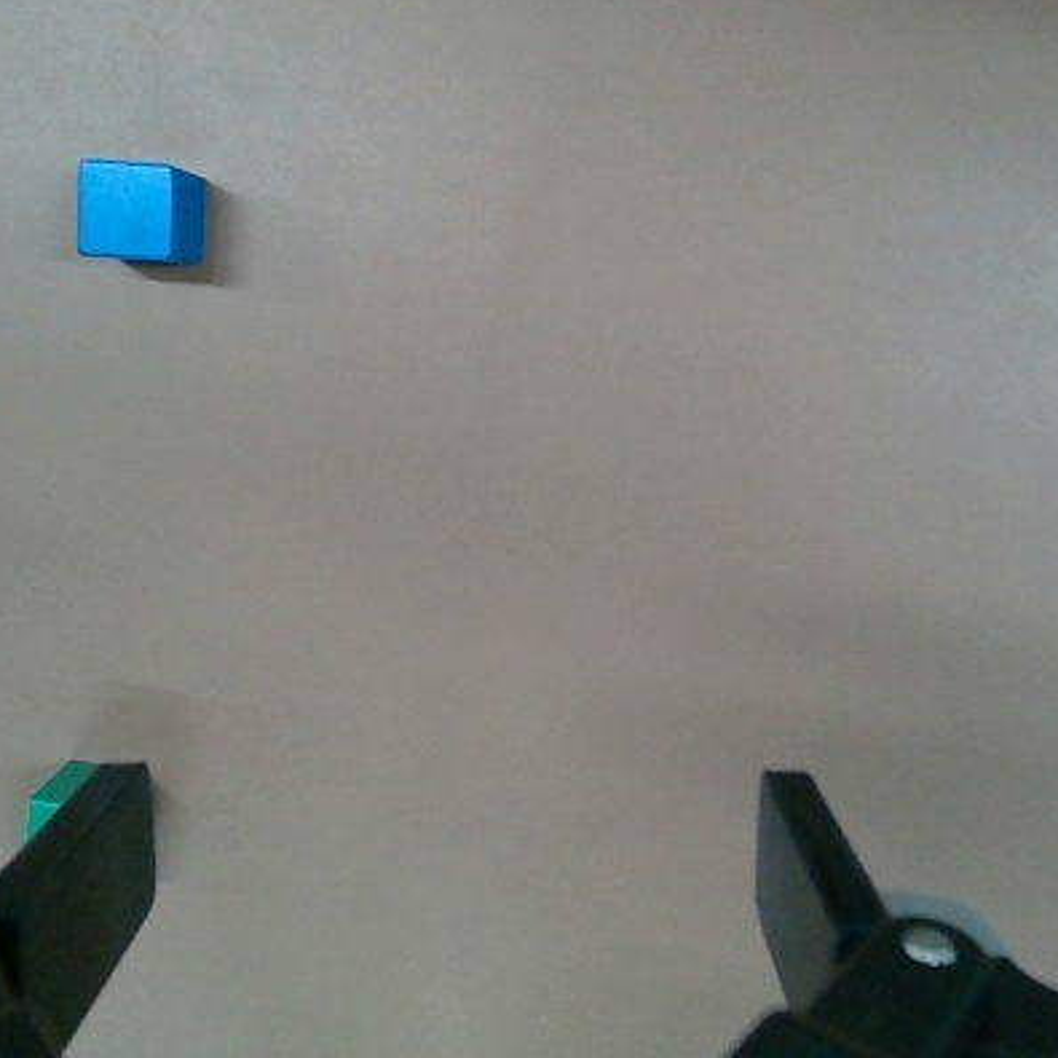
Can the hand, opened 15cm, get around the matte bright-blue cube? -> yes
